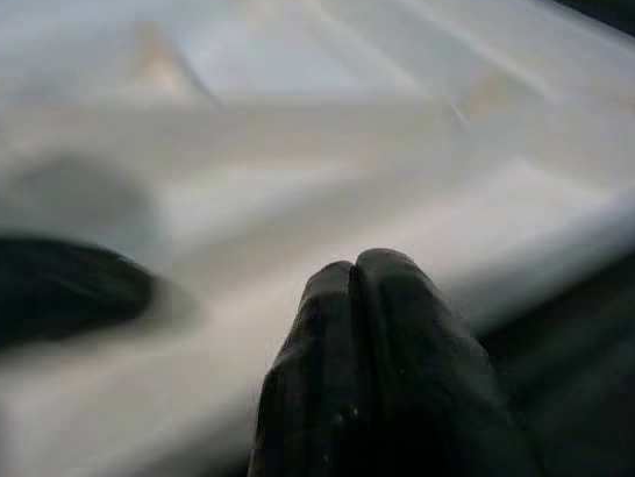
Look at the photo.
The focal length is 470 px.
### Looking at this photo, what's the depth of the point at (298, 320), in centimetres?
Approximately 7.7 cm.

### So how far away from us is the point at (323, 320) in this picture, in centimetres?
Close to 7.1 cm.

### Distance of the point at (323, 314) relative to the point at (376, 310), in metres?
I'd say 0.008 m.

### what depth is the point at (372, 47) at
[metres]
Somewhere near 0.234 m.

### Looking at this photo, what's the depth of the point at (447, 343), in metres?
0.064 m or so.

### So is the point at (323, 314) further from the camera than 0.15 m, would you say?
no

